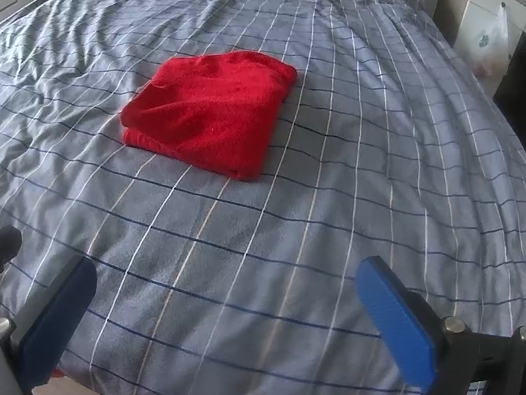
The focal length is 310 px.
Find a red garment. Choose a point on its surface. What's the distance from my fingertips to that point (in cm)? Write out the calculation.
Where the fingertips would meet: pixel (227, 253), depth ≈ 12.9 cm
Red garment: pixel (208, 113), depth ≈ 36.4 cm
Ahead = object depth - fingertip depth = 36.4 - 12.9 = 23.5 cm
Right of the fingertips ≈ -2.1 cm
Down from the fingertips ≈ -10.2 cm
Straight-line distance = sqrt(ahead^2 + right^2 + down^2) = sqrt(23.5^2 + (-2.1)^2 + (-10.2)^2) = 25.7 cm
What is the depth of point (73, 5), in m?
0.80
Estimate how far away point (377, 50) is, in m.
0.60
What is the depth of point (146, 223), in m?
0.31
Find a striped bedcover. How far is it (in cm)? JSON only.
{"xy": [224, 323], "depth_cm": 24.7}
